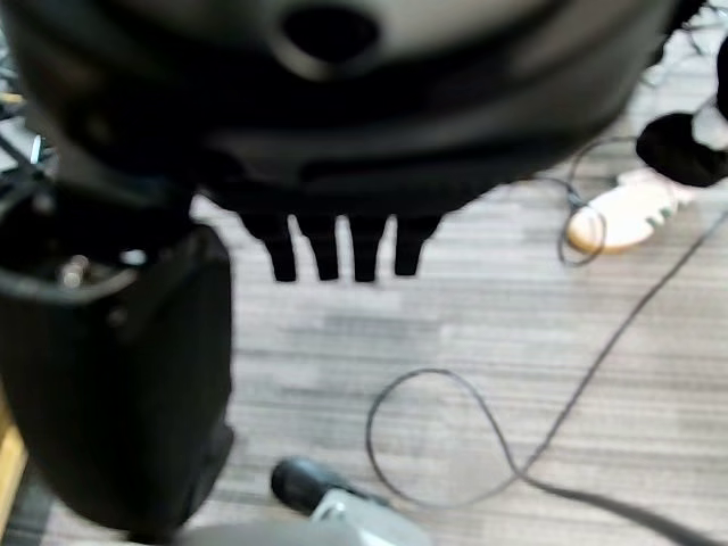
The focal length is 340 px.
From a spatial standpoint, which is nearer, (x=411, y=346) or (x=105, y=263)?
(x=105, y=263)

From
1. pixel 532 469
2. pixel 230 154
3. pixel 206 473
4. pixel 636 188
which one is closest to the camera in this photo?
pixel 230 154

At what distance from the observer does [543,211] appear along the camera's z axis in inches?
24.29

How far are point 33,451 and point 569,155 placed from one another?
12.3 centimetres

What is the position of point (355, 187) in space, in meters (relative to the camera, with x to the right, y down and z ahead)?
(-0.001, -0.018, 0.062)

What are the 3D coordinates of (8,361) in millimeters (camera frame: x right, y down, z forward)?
(-64, 14, 61)

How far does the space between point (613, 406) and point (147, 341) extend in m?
0.60

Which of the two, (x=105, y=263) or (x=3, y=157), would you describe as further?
(x=3, y=157)

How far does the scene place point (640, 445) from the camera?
18.28 inches

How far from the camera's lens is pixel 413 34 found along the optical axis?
0.140ft

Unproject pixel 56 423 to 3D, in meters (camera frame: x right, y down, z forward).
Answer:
(-0.061, 0.028, 0.067)

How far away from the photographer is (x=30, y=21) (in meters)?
0.04

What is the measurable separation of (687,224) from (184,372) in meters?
0.78

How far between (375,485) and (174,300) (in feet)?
1.68

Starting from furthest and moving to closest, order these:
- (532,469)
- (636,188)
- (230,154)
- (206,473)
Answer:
1. (636,188)
2. (532,469)
3. (206,473)
4. (230,154)

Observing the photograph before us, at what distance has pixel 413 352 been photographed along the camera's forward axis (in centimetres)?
55.2

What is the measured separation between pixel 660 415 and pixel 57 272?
0.65 meters

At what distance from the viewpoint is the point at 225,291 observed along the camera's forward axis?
0.08 meters

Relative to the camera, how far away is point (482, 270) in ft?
1.93

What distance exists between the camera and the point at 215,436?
0.10 meters

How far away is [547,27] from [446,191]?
0.03m

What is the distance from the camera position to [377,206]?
0.07m

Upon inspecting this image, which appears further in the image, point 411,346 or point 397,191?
point 411,346
